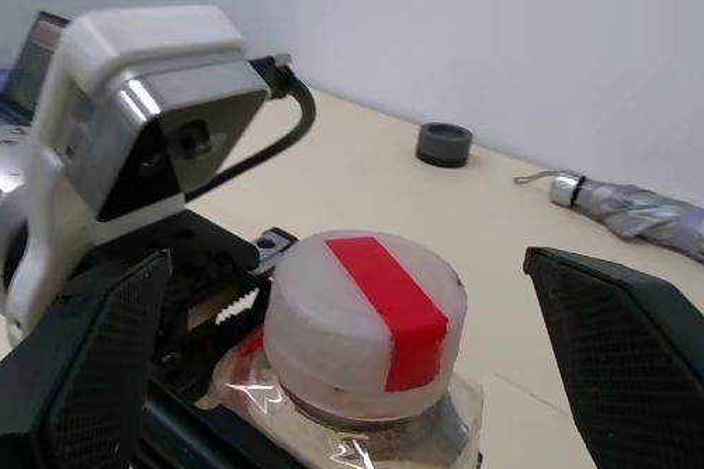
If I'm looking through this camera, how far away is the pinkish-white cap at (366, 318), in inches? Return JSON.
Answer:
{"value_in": 3.8}
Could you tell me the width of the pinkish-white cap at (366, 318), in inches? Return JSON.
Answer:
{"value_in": 1.4}
